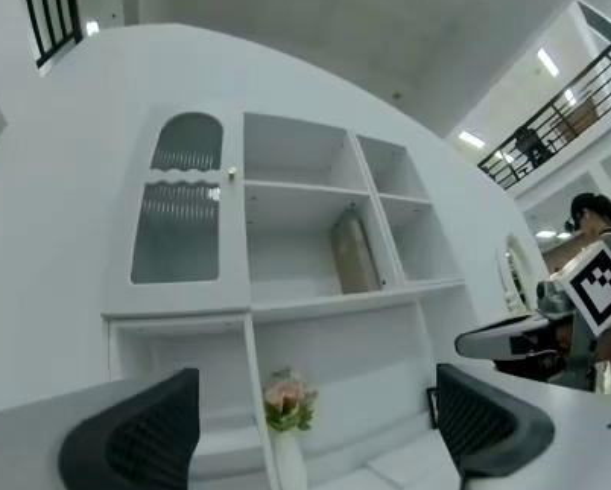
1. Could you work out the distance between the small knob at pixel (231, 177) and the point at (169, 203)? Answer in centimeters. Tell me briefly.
The distance separating the small knob at pixel (231, 177) and the point at (169, 203) is roughly 16.3cm.
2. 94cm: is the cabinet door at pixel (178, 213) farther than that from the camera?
No.
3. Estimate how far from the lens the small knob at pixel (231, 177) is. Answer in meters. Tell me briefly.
From the viewpoint of this photo, the small knob at pixel (231, 177) is 0.560m away.
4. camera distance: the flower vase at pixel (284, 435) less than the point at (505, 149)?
Yes.
